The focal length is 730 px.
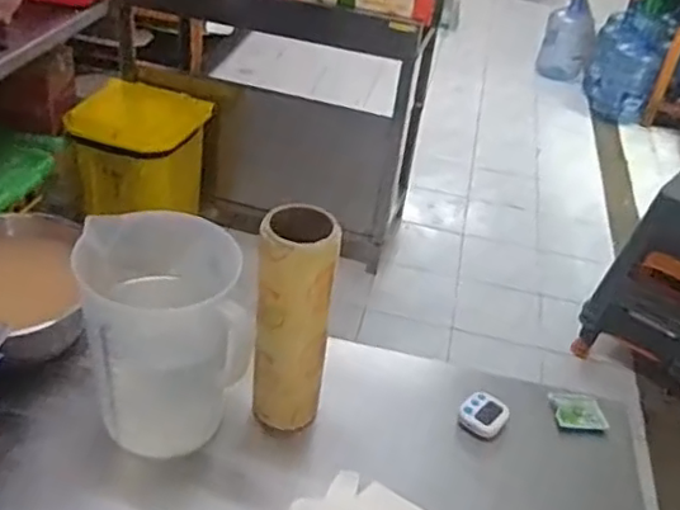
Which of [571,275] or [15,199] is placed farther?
[571,275]

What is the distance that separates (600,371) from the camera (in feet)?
7.570

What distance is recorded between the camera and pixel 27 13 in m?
2.113

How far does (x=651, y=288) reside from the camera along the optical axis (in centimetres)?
220.3

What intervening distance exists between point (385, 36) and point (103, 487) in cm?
162.3

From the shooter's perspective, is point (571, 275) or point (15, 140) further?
point (571, 275)

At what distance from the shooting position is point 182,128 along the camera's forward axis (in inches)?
85.22

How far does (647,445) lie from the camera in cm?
210.1

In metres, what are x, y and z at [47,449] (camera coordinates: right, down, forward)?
(-0.361, 0.241, 0.890)

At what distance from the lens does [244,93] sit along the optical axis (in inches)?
103.52

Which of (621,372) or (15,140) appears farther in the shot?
(621,372)

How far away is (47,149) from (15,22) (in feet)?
1.247

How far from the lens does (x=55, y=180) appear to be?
2169 mm

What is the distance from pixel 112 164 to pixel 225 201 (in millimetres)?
552

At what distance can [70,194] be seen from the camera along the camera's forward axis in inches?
87.03

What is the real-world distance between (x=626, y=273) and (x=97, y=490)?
1.768 metres

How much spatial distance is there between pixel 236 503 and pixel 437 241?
197.5 centimetres

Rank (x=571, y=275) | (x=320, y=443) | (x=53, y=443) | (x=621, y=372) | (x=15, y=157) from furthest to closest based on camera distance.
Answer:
(x=571, y=275) > (x=621, y=372) > (x=15, y=157) > (x=320, y=443) > (x=53, y=443)

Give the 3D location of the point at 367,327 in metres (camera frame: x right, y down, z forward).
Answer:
(0.088, 0.238, 2.399)

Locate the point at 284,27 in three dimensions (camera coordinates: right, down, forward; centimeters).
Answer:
(-18.1, -74.6, 238.5)

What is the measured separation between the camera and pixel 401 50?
213.9 centimetres

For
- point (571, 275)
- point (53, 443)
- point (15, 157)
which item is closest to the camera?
point (53, 443)

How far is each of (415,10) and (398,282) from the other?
86.0cm
